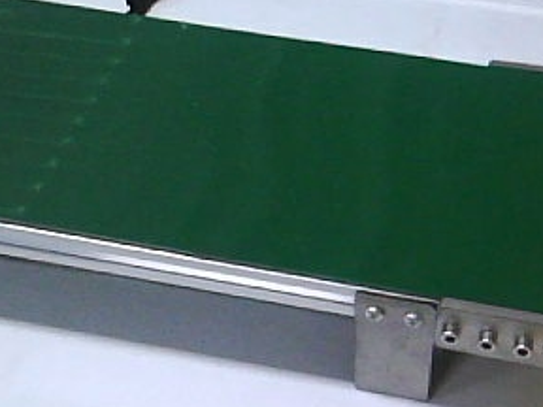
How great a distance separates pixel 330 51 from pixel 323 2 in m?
0.164

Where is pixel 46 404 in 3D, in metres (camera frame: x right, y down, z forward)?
(-0.099, 0.089, 0.420)

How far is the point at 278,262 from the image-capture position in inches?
14.74

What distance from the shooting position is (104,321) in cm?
45.0

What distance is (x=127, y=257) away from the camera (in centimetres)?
38.8

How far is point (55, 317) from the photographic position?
45.4cm

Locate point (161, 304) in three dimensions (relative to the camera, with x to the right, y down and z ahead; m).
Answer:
(-0.053, 0.049, 0.454)

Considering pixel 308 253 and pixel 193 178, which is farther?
pixel 193 178

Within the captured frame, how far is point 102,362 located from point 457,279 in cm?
17.2

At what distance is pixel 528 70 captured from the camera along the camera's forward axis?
44.4cm

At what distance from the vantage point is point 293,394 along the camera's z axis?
412 millimetres

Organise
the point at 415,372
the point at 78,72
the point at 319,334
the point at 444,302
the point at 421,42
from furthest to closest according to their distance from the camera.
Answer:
the point at 421,42 > the point at 78,72 > the point at 319,334 > the point at 415,372 > the point at 444,302

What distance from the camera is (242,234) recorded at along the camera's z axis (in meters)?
0.386

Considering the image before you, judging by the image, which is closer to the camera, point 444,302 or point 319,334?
point 444,302

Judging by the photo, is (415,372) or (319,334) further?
(319,334)

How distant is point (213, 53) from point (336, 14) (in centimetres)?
16.4

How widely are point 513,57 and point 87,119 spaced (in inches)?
10.62

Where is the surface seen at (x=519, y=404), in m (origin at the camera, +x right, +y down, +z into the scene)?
(0.109, 0.088, 0.398)

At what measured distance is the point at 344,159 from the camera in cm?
41.2

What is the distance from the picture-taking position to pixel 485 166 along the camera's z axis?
402 millimetres

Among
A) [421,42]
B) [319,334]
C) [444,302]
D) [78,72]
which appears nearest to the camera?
[444,302]

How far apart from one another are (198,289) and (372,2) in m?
0.299

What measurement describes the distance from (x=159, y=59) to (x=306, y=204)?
0.406ft
